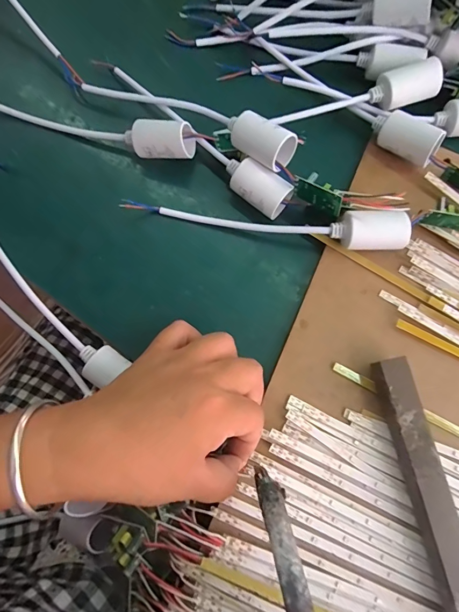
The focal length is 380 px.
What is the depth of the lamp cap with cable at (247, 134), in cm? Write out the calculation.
Edges: (103, 63), (274, 219)
Real size ≈ 18.7 cm
Size in the image = √((274 - 103)² + (219 - 63)²) = 231 px
Depth = focal length × real size / size in the image = 380 × 18.7 / 231 = 30.8 cm
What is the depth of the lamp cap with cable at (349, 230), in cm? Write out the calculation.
Edges: (120, 207), (408, 214)
Real size ≈ 21.6 cm
Size in the image = √((408 - 120)² + (214 - 207)²) = 288 px
Depth = focal length × real size / size in the image = 380 × 21.6 / 288 = 28.5 cm
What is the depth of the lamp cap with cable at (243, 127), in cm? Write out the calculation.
Edges: (94, 85), (286, 167)
Real size ≈ 16.2 cm
Size in the image = √((286 - 94)² + (167 - 85)²) = 209 px
Depth = focal length × real size / size in the image = 380 × 16.2 / 209 = 29.5 cm
